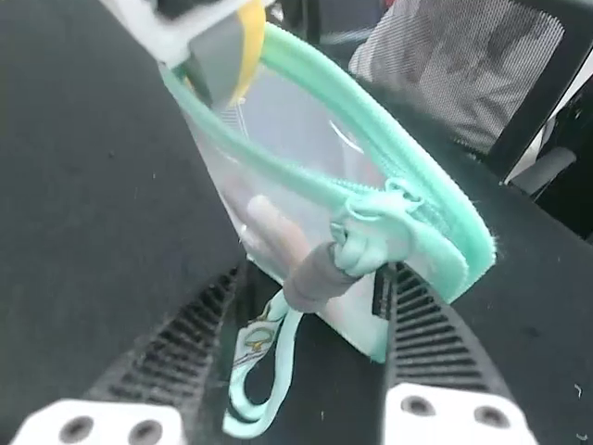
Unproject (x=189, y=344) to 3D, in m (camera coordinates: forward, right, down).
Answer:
(0.095, -0.023, 0.029)

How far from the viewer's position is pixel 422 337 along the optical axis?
0.096m

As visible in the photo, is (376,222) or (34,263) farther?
(34,263)

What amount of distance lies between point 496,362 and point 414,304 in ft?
0.815

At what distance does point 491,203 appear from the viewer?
43.7 centimetres

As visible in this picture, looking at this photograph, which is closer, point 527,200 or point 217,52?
point 217,52

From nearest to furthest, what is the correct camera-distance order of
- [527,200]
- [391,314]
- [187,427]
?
[187,427] → [391,314] → [527,200]

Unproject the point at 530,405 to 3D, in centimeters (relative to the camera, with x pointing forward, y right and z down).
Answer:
(28.9, 16.4, 13.0)

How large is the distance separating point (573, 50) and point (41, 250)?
1.754ft

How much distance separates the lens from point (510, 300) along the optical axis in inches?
13.83

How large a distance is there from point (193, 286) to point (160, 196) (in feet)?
0.309

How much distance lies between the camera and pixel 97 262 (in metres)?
0.296

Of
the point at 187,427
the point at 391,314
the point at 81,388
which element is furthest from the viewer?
the point at 81,388

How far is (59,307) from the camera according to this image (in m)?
0.270

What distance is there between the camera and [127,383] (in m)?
0.084

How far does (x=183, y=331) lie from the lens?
9.8cm

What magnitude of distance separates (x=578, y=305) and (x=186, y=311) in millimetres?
381

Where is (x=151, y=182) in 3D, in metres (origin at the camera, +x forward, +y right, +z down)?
(0.360, -0.119, -0.029)

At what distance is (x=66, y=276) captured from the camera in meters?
0.284

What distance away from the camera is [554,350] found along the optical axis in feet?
1.067

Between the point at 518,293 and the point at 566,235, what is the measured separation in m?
0.117

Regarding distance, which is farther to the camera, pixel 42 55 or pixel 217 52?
pixel 42 55

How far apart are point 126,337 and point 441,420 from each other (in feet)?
0.769
